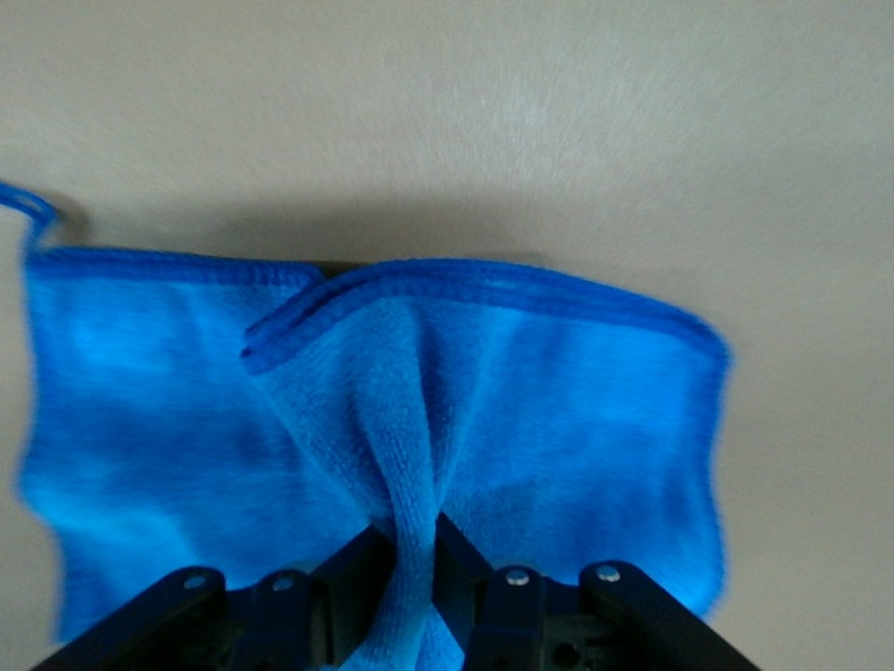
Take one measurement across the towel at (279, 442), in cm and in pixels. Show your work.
True size ~ 21.6 cm
Edges: (35, 417), (711, 488)
Apparent size = sqrt((711 - 35)**2 + (488 - 417)**2) = 680 px
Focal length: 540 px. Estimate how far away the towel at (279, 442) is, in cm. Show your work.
Depth = focal length * true size / apparent size = 540 * 21.6 / 680 = 17.2 cm
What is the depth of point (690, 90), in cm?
14.6
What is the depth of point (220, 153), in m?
0.15
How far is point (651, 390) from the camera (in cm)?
16.9
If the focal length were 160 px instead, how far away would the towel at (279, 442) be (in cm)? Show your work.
Depth = focal length * true size / apparent size = 160 * 21.6 / 680 = 5.1 cm
